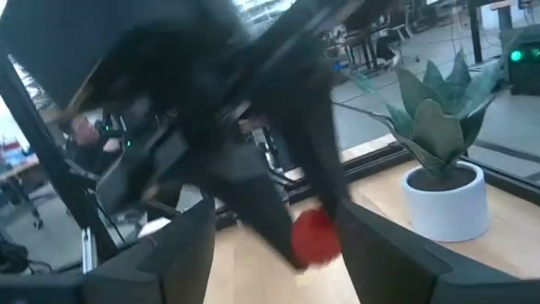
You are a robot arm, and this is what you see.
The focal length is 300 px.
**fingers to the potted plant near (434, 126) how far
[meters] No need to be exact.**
0.29 m

